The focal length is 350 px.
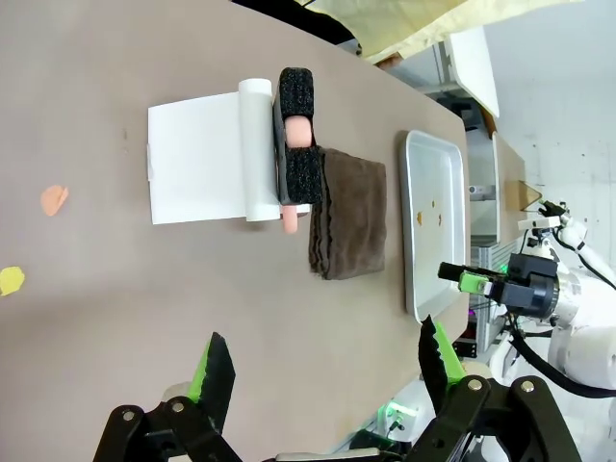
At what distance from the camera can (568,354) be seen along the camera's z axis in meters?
0.389

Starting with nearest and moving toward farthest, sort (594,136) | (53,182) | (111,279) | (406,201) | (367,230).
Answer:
(53,182) < (111,279) < (367,230) < (406,201) < (594,136)

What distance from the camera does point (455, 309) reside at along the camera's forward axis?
85.3 centimetres

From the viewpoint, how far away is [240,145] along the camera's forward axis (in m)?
0.257

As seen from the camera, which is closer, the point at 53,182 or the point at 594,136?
the point at 53,182

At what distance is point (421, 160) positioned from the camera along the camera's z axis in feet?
2.163

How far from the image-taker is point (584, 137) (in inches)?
107.18

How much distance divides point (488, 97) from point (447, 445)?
1480 millimetres

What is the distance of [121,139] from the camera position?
24.7 centimetres

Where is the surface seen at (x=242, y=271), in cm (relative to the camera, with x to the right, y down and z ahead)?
(-7.4, 2.3, 34.9)

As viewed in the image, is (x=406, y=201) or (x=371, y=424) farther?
(x=371, y=424)

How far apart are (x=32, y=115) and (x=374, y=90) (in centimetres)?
49.0

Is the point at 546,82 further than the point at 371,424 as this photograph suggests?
Yes

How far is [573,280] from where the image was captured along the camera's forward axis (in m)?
0.397

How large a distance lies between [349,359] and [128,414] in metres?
0.437

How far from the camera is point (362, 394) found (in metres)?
0.529

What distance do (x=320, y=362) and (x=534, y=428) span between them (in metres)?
0.390

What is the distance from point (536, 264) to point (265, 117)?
392mm

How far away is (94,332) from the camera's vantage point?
236mm

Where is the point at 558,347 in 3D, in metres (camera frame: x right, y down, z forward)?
(0.361, 0.146, 0.411)

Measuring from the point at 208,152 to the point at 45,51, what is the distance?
6.74 inches

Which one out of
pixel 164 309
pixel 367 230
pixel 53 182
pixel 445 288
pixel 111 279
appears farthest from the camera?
pixel 445 288

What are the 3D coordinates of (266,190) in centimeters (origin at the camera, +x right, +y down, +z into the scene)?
(-3.5, -4.3, 24.9)
